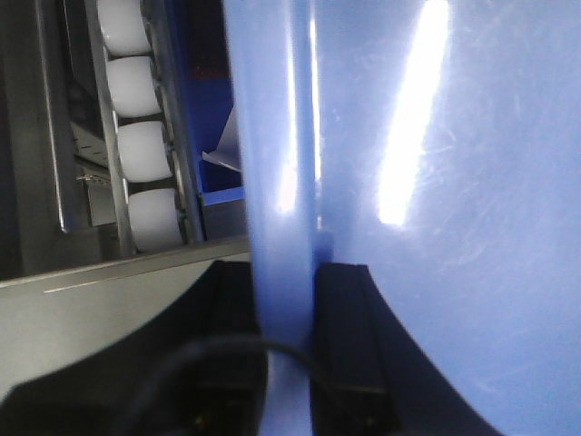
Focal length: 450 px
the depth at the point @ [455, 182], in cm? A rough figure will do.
14 cm

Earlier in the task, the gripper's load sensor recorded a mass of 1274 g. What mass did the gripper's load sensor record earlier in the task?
The load sensor recorded a mass of 1274 g.

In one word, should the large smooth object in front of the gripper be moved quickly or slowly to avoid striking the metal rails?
Slowly

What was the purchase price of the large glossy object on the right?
Cannot tell from the photo.

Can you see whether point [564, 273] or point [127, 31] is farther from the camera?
Point [127, 31]

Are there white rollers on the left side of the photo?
Yes, white rollers are visible on the left.

